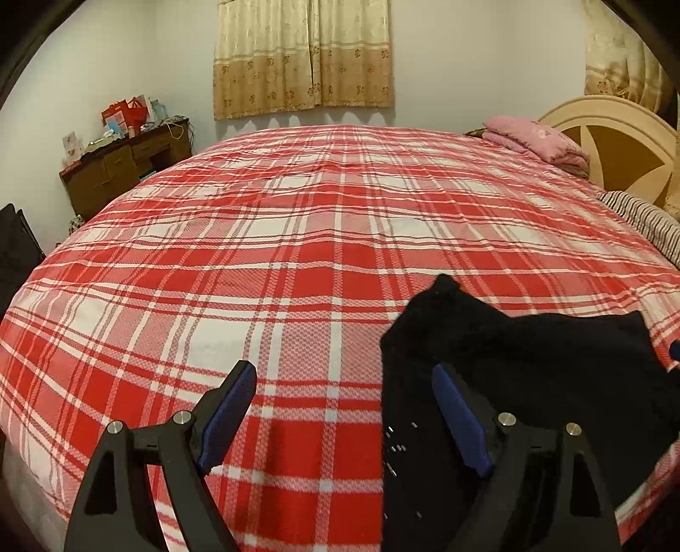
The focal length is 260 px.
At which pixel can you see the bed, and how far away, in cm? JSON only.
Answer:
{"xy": [298, 238], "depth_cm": 26.1}

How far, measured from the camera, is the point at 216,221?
0.300 meters

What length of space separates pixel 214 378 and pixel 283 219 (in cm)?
20.6

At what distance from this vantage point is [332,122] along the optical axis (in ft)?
6.213

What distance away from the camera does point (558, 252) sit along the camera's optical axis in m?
0.253

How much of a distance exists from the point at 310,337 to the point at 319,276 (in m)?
0.061

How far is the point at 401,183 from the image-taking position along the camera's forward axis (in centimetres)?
39.7

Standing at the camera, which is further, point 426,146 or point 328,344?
point 426,146

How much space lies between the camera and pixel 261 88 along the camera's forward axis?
1604 millimetres

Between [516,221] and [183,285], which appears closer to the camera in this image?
[183,285]

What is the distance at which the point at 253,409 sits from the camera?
0.448 ft

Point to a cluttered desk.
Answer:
[123, 166]

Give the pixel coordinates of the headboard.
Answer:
(616, 145)

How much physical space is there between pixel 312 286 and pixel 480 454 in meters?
0.170

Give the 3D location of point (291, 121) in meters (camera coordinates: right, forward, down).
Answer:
(-0.444, 1.879, -1.483)

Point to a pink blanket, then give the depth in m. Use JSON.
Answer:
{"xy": [536, 138], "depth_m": 0.816}

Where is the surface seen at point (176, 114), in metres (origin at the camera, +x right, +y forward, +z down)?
(-1.605, 1.691, -1.720)

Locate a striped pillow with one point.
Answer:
[646,221]

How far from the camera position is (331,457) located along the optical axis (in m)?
0.120

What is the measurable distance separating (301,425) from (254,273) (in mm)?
138

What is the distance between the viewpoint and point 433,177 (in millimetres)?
433

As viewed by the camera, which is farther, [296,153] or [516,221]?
[296,153]
